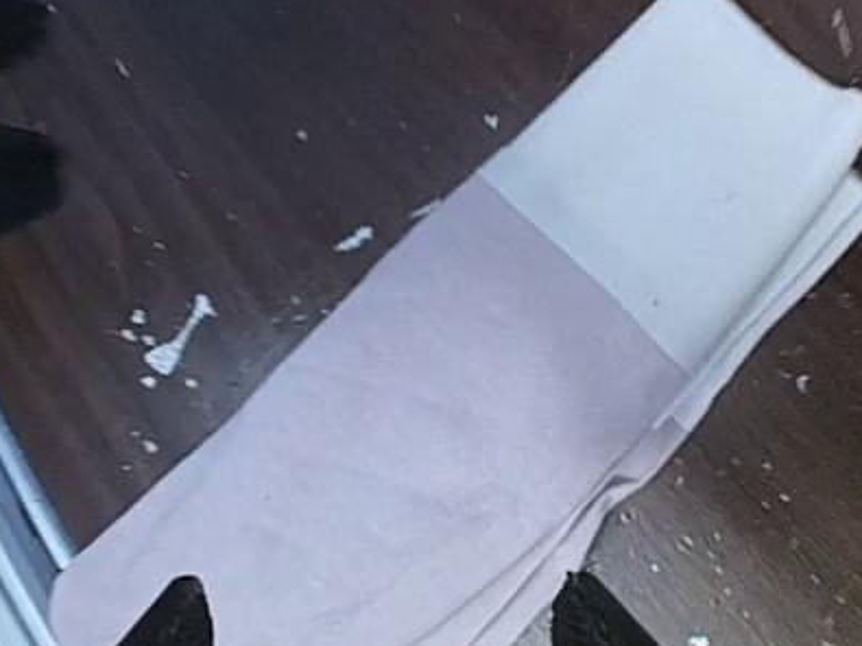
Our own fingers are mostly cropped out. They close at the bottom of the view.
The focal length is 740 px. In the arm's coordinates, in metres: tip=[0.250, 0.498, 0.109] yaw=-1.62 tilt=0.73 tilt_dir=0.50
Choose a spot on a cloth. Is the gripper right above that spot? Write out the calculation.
Cloth: at (406, 494)
Where the gripper would land: (528, 506)
Gap right in the image ≈ -0.034 m
Gap up in the image ≈ 0.001 m
Image right, in the arm's axes = (cos(yaw), sin(yaw)) = (cos(-1.62), sin(-1.62)) = (-0.049, -0.999)
Image up, in the arm's axes = (-sin(yaw), cos(yaw)) = (0.999, -0.049)
Move = gap right * image right + gap up * image up = -0.034 * (-0.049, -0.999) + 0.001 * (0.999, -0.049) = (0.003, 0.034) m
New position = tip + move = (0.250, 0.498) + (0.003, 0.034) = (0.253, 0.532) m
Length of the move = sqrt(0.003^2 + 0.034^2) = 0.034 m
Lined up (within 0.02 m)? 0.034 >= 0.02, so no
